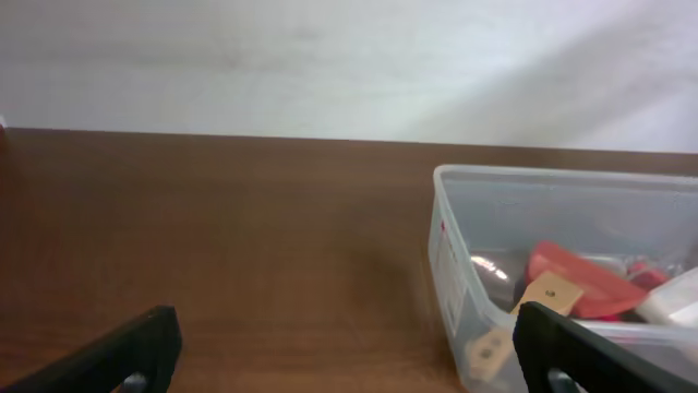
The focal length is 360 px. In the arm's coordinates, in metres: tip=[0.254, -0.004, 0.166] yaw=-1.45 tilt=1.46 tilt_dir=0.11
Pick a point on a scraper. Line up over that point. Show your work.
Scraper: pixel (578, 277)
Going straight down, the gripper lands: below the image
Offset right in the image: about 0.220 m
Offset up in the image: about 0.172 m
Image right, in the arm's axes = (cos(yaw), sin(yaw)) = (cos(-1.45), sin(-1.45)) = (0.121, -0.993)
Image up, in the arm's axes = (-sin(yaw), cos(yaw)) = (0.993, 0.121)
Move = offset right * image right + offset up * image up = 0.220 * (0.121, -0.993) + 0.172 * (0.993, 0.121) = (0.197, -0.198) m
Goal = tip + move = (0.254, -0.004) + (0.197, -0.198) = (0.451, -0.202) m
Length of the move = sqrt(0.197^2 + (-0.198)^2) = 0.279 m
Lined up already (within 0.02 m)? 0.279 >= 0.02, so no
